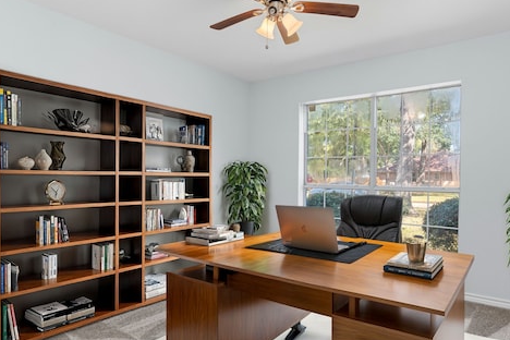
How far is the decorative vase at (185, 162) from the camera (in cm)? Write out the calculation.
Endpoints: (187, 150), (187, 172)
True size ~ 25.2 cm
Apparent size = 172 - 150 = 22 px
Focal length ~ 350 px
Distance from the camera = focal length * true size / apparent size = 350 * 25.2 / 22 = 400.9 cm
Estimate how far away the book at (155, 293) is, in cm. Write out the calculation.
Endpoints: (145, 295), (166, 289)
True size ~ 21.3 cm
Apparent size = sqrt((166 - 145)**2 + (295 - 289)**2) = 22 px
Distance from the camera = focal length * true size / apparent size = 350 * 21.3 / 22 = 338.9 cm
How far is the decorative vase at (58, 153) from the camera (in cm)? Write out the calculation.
Endpoints: (57, 140), (58, 170)
True size ~ 23.8 cm
Apparent size = sqrt((58 - 57)**2 + (170 - 140)**2) = 30 px
Distance from the camera = focal length * true size / apparent size = 350 * 23.8 / 30 = 277.7 cm
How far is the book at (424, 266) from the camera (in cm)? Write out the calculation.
Endpoints: (389, 259), (440, 264)
True size ~ 24.2 cm
Apparent size = sqrt((440 - 389)**2 + (264 - 259)**2) = 51 px
Distance from the camera = focal length * true size / apparent size = 350 * 24.2 / 51 = 166.1 cm
